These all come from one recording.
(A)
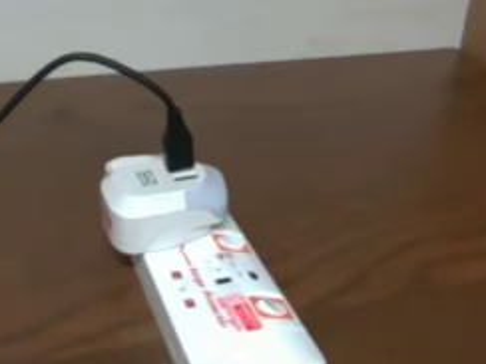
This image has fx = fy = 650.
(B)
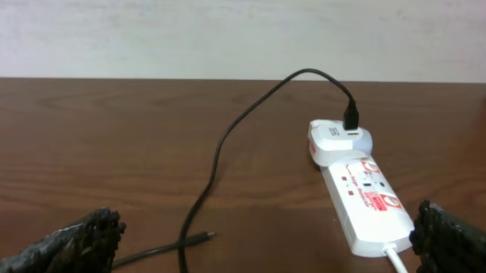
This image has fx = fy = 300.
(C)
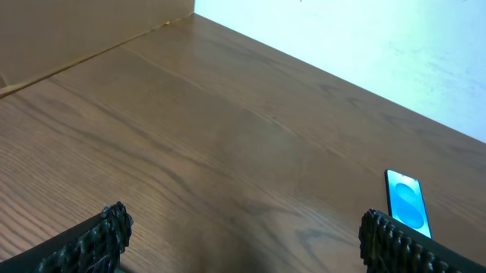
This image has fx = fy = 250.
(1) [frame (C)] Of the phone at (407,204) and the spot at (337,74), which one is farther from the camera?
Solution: The spot at (337,74)
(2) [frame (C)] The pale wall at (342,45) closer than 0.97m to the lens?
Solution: Yes
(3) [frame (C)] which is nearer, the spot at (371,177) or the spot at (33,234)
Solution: The spot at (33,234)
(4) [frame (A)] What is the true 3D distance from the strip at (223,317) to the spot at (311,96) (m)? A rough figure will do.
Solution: Approx. 0.34m
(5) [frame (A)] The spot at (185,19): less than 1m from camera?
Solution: Yes
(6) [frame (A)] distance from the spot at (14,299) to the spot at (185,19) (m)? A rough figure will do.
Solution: Approx. 0.37m
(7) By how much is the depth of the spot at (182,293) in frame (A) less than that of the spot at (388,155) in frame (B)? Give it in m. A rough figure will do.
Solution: 0.07m
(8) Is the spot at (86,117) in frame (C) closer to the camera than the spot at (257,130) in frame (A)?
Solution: Yes
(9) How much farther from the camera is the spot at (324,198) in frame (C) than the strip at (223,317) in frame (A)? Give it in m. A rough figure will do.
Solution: 0.14m
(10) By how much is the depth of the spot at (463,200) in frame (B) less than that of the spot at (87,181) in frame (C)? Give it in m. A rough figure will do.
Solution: 0.05m
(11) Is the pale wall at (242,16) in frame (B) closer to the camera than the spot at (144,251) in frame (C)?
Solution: No
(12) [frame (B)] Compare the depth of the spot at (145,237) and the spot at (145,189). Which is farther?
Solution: The spot at (145,189)
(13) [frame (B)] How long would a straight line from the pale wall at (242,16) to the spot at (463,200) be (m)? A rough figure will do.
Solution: Approx. 0.45m
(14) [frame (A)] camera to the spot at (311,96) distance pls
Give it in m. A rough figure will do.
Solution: Approx. 0.62m
